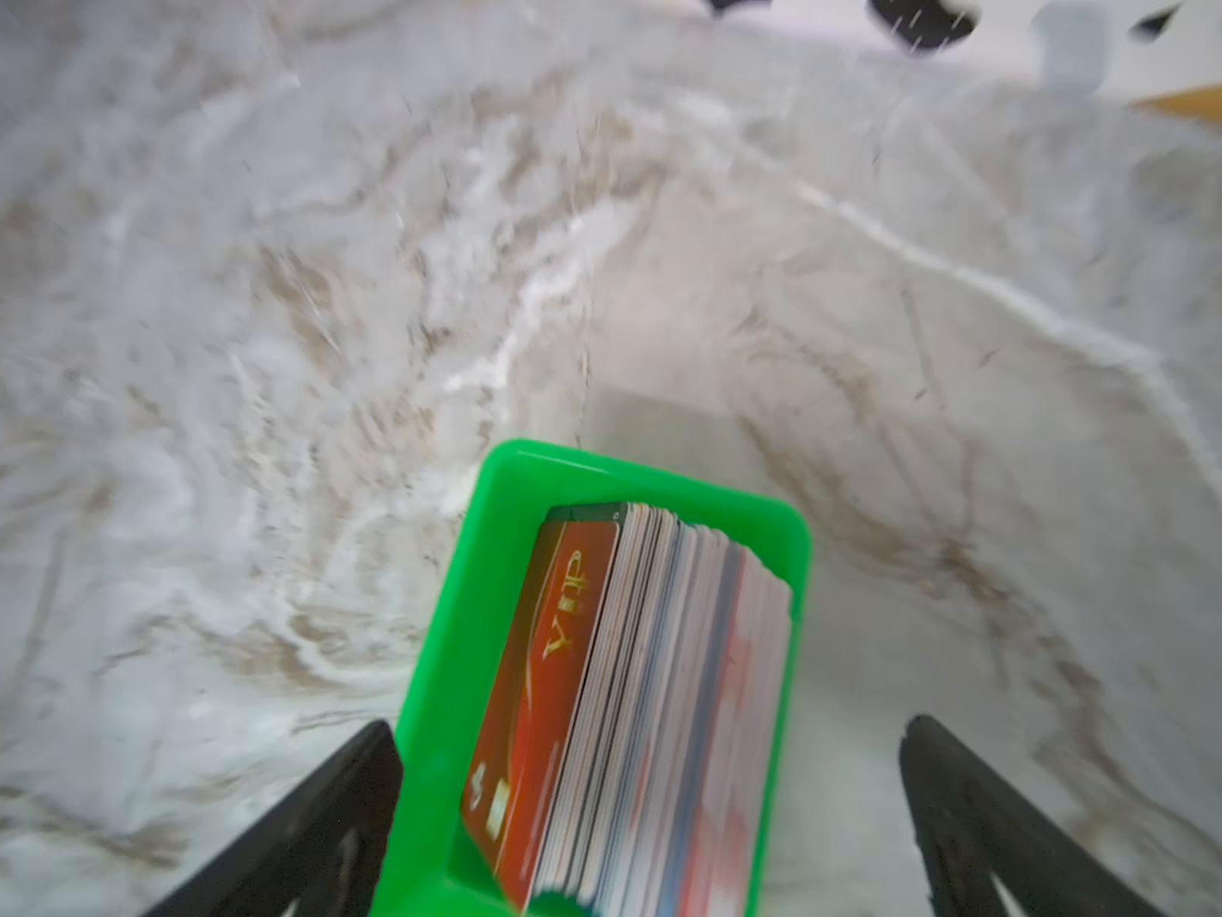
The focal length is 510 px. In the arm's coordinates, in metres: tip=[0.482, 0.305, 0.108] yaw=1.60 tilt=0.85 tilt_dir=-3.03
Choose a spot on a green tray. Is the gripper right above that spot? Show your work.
Green tray: at (437, 880)
Spot straight below the gripper: (668, 732)
Gap right in the picture ≈ -0.071 m
Gap up in the picture ≈ -0.041 m
Picture right, in the arm's axes = (cos(yaw), sin(yaw)) = (cos(1.60), sin(1.60)) = (-0.029, 1.000)
Picture up, in the arm's axes = (-sin(yaw), cos(yaw)) = (-1.000, -0.029)
Move = gap right × picture right + gap up × picture up = -0.071 × (-0.029, 1.000) + (-0.041) × (-1.000, -0.029) = (0.043, -0.070) m
New position = tip + move = (0.482, 0.305) + (0.043, -0.070) = (0.525, 0.235) m
Distance to move = √(0.043² + (-0.070)²) = 0.082 m
Lined up (within 0.02 m)? 0.082 ≥ 0.02, so no
